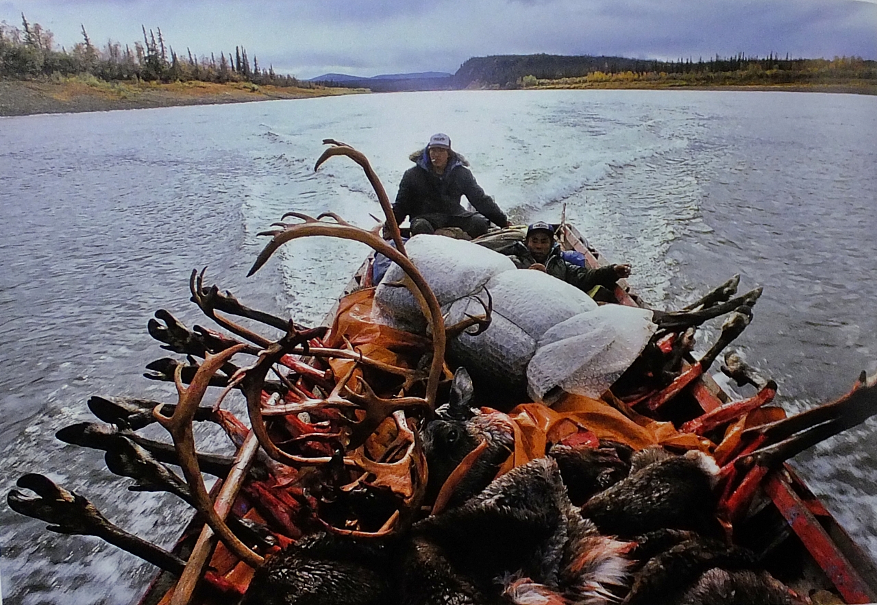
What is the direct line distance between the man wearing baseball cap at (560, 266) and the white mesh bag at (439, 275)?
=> About 105 centimetres.
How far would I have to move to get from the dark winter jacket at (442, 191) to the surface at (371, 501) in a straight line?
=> About 285 centimetres apart.
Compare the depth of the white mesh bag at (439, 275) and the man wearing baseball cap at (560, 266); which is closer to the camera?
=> That would be the white mesh bag.
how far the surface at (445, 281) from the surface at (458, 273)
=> Estimated: 6 centimetres.
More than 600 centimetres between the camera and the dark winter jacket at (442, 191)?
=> No
